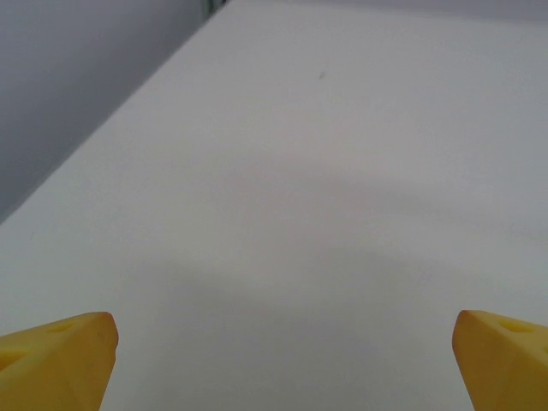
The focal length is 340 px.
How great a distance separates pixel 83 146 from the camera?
0.246 meters

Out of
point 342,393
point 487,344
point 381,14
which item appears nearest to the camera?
point 487,344

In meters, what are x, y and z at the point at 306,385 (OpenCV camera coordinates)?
(0.015, 0.079, 0.146)

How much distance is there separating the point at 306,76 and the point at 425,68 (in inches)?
4.41

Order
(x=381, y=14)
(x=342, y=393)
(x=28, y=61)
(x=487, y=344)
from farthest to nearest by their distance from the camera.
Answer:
(x=381, y=14) > (x=28, y=61) > (x=342, y=393) > (x=487, y=344)

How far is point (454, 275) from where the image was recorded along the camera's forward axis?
0.581 feet

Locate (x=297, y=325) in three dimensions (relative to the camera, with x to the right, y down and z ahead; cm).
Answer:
(1.3, 5.8, 16.2)

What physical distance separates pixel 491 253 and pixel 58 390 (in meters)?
0.203

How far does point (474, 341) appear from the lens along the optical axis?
0.272 ft

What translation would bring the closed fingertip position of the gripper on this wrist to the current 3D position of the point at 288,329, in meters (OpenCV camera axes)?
(0.006, 0.025, 0.068)

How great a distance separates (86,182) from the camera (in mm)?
223

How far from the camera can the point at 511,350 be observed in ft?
0.232

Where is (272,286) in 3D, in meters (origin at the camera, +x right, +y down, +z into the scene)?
(0.001, 0.042, 0.176)

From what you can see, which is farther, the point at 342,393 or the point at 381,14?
the point at 381,14

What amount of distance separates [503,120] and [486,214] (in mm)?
105

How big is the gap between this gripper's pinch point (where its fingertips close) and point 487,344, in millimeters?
51

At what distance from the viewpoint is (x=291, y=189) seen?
0.711 feet

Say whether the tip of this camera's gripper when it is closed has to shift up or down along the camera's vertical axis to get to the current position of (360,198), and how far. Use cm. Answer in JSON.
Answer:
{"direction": "up", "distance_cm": 3.9}

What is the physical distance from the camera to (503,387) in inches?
2.90

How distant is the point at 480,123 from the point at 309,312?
0.204 m

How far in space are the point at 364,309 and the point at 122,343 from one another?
0.386ft

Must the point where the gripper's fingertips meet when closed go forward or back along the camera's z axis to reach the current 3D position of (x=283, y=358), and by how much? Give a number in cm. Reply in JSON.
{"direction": "forward", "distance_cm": 6.0}

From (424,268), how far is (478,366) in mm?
103

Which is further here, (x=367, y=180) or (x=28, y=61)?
(x=28, y=61)

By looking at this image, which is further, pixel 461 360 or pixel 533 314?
pixel 533 314

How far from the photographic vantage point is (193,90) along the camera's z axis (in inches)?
11.45

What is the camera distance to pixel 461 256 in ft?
0.604
